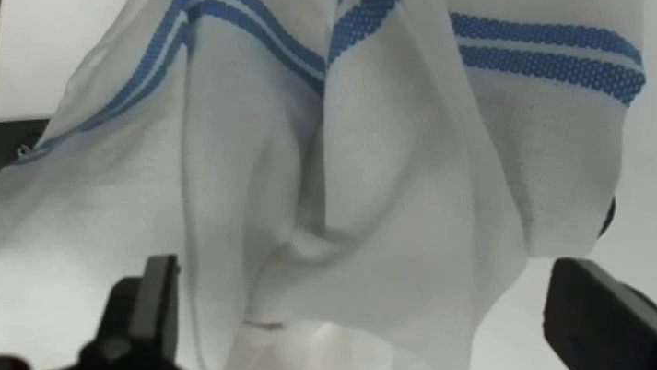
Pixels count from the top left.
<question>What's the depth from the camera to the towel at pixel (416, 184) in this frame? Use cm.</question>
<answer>~17.7 centimeters</answer>
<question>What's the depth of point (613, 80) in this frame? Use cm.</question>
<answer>~19.5 centimeters</answer>
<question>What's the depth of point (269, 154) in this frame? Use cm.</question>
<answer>~19.2 centimeters</answer>
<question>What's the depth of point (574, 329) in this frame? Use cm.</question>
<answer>~15.8 centimeters</answer>
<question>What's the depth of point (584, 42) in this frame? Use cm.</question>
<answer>~20.3 centimeters</answer>
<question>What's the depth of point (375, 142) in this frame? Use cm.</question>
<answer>~18.3 centimeters</answer>
